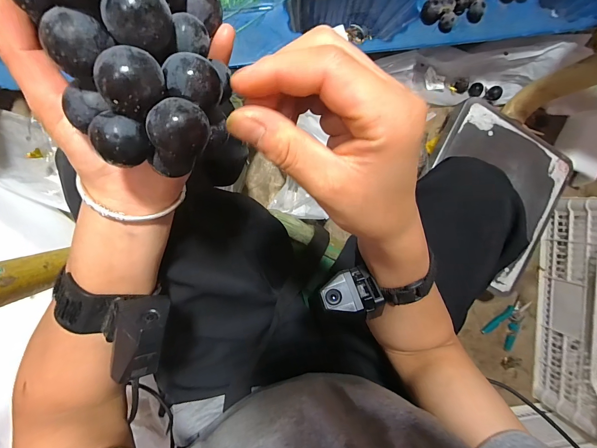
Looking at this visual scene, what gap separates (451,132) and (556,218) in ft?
1.268

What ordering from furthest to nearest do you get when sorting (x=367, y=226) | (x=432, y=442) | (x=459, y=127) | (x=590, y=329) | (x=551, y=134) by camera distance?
(x=551, y=134)
(x=590, y=329)
(x=459, y=127)
(x=432, y=442)
(x=367, y=226)

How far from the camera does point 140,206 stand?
193 mm

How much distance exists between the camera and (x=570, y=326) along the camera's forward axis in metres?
0.690

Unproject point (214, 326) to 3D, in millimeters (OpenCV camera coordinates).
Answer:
(-98, 119, 338)

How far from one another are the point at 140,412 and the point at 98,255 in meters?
0.458

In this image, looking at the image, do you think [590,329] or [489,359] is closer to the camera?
[590,329]

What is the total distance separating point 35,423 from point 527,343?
971mm

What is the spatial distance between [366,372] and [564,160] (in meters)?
0.620

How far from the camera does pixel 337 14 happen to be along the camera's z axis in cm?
58.8

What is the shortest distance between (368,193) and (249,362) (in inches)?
12.22

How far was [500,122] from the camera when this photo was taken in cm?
59.5

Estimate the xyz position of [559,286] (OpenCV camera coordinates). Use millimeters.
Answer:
(631, 150, 708)

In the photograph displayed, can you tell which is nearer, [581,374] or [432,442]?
[432,442]

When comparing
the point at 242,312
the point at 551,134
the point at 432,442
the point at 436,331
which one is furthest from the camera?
the point at 551,134

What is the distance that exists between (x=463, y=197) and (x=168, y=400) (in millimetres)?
467

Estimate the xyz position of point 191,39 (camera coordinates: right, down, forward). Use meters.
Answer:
(-0.054, -0.094, 0.149)

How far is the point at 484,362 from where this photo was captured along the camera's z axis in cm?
74.7

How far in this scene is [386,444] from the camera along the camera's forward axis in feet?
0.702

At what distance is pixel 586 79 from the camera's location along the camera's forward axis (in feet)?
1.767

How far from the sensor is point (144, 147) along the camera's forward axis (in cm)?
14.6

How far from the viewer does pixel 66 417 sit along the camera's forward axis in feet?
0.746

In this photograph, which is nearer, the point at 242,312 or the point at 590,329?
the point at 242,312
